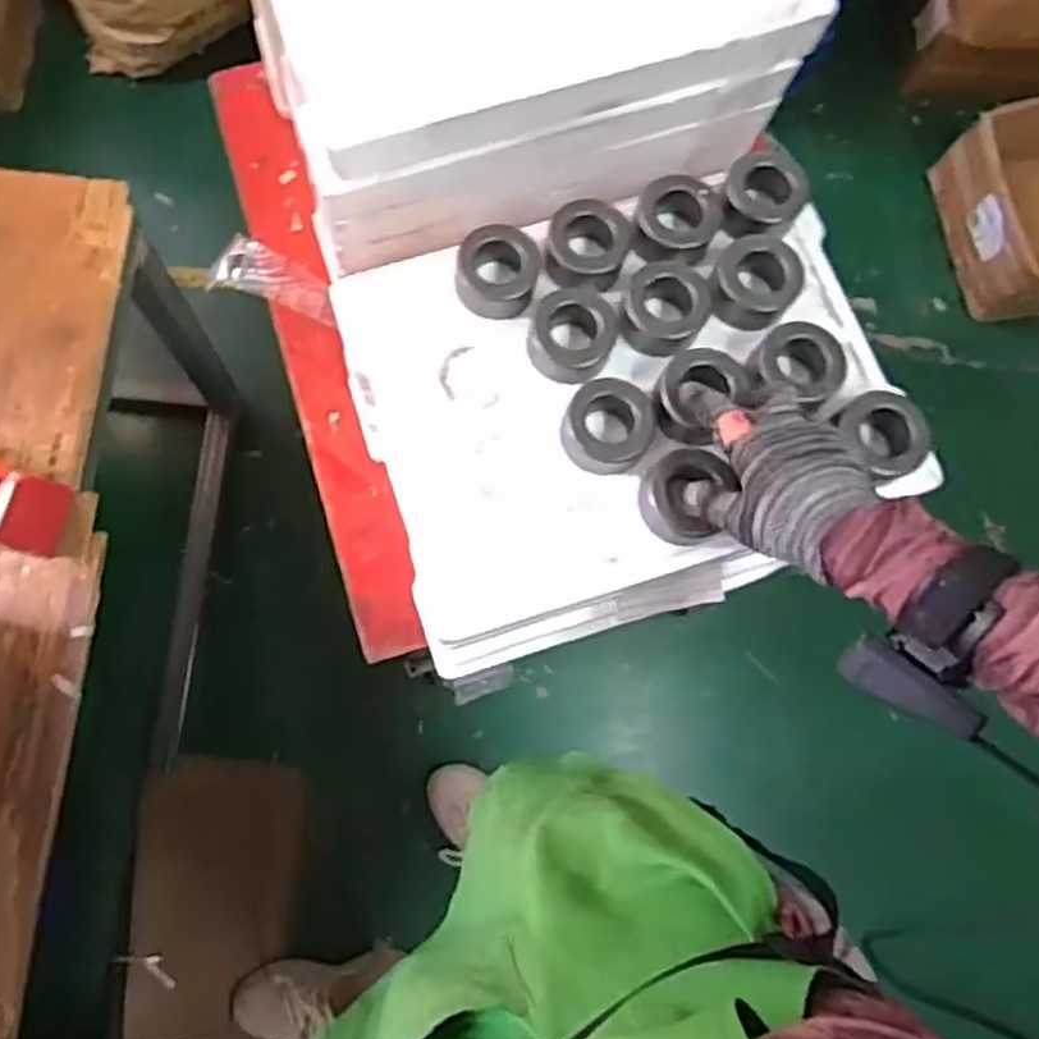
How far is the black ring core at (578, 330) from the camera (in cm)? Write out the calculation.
Opposite edges: (572, 288), (572, 385)
True size ≈ 7.0 cm
Apparent size = 385 − 288 = 97 px
Focal length ≈ 900 px
Depth = focal length × true size ÷ apparent size = 900 × 7.0 ÷ 97 = 64.9 cm
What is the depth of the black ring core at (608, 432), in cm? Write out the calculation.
Opposite edges: (608, 377), (608, 475)
True size ≈ 6.9 cm
Apparent size = 475 − 377 = 98 px
Depth = focal length × true size ÷ apparent size = 900 × 6.9 ÷ 98 = 63.4 cm
